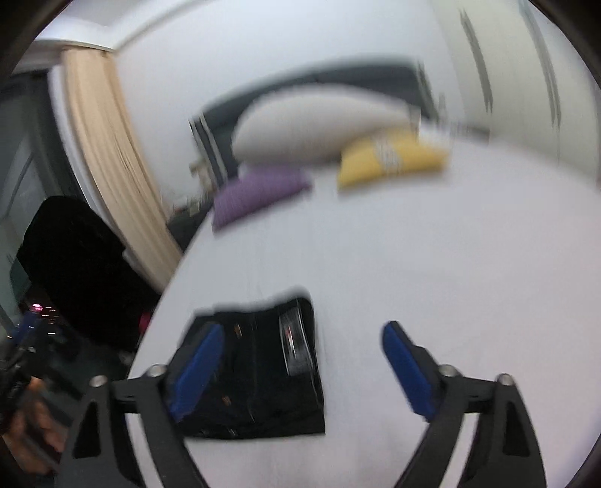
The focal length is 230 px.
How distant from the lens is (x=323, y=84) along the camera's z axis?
1470 millimetres

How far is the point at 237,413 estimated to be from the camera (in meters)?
0.211

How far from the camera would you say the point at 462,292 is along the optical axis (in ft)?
0.889

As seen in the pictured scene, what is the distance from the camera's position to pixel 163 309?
1.648 ft

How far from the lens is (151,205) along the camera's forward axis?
159.9 centimetres

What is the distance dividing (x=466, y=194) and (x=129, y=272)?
5.083ft

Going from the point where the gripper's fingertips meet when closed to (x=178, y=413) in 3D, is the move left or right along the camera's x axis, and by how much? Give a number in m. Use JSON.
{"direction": "left", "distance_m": 0.043}

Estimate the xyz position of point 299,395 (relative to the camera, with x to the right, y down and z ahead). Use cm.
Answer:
(-0.2, 14.8, 21.9)

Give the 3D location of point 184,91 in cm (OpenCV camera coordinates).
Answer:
(-105.3, -152.0, 146.2)

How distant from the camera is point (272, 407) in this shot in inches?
8.31

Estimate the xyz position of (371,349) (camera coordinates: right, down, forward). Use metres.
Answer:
(0.086, 0.110, 0.258)

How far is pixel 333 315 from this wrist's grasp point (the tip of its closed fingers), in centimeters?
21.1

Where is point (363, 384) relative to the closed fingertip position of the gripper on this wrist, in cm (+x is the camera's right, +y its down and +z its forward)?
(6.8, 10.2, 9.1)

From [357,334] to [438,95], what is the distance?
98.07 inches

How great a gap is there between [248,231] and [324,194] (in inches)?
11.59

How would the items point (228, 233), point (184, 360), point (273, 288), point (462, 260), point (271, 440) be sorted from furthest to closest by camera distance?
1. point (228, 233)
2. point (273, 288)
3. point (462, 260)
4. point (271, 440)
5. point (184, 360)

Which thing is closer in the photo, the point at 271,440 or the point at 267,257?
the point at 271,440

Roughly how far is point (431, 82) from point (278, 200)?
2129 mm

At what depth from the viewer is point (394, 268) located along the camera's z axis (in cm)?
36.9

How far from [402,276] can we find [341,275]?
10.9 centimetres

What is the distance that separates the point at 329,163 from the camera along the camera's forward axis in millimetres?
1183

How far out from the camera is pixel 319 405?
207 millimetres

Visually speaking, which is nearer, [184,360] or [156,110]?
[184,360]

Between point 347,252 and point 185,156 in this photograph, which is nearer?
point 347,252

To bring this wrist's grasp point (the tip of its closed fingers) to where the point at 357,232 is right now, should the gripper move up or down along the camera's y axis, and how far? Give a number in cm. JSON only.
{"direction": "up", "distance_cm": 9.6}

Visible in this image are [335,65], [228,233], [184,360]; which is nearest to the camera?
[184,360]

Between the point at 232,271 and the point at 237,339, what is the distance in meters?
0.253
